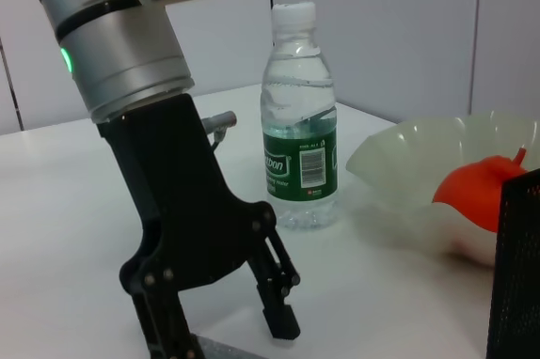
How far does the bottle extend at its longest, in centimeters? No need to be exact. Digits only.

18

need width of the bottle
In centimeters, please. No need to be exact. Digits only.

6

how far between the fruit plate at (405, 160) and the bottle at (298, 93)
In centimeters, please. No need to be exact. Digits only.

13

